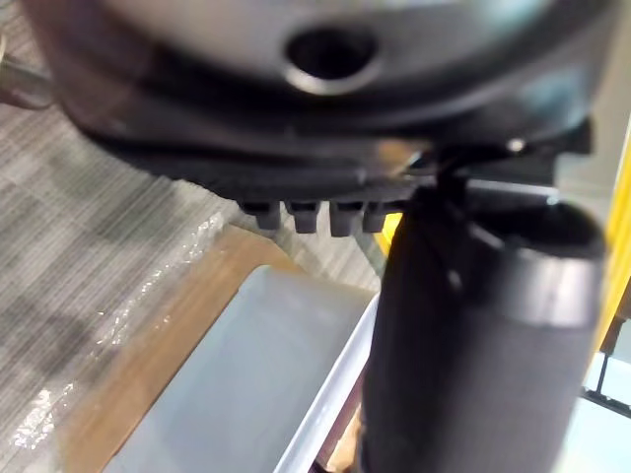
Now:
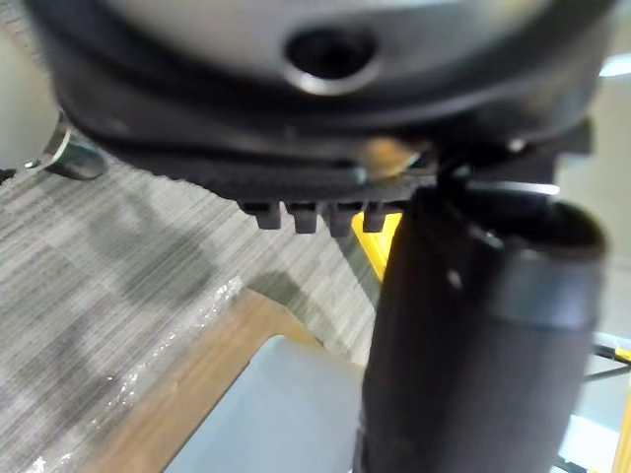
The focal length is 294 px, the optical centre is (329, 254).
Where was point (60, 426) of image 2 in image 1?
[58, 359]
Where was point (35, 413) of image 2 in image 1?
[30, 348]
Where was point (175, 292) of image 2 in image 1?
[154, 229]
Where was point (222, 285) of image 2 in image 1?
[203, 221]
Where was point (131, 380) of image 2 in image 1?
[123, 315]
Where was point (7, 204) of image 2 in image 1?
out of view
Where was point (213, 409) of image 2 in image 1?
[206, 334]
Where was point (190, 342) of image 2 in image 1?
[178, 277]
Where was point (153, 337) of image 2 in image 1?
[139, 274]
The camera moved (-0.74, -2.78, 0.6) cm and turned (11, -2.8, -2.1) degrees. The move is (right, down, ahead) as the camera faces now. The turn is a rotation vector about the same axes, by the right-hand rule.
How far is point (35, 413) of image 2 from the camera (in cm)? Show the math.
In image 1: (30, 348)
Lens distortion: too large to triangulate
Estimated depth ≈ 53.2 cm
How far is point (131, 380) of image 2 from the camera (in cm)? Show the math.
In image 1: (123, 315)
Lens distortion: small
With the camera's turn undone = (123, 315) rotated by (-11, 2.8, 2.1) degrees = (130, 366)
Parallax in y = 366 - 380 = -14 px
Pixels from centre = 366 - 254 = 112 px
Depth = (focal length × move down - pixels from centre × move ahead) / parallax = (294 × (-2.78) - 112 × 0.6) / (-14) = (-817.32 - 67.2) / (-14) = -884.52 / (-14) = 63.2 cm
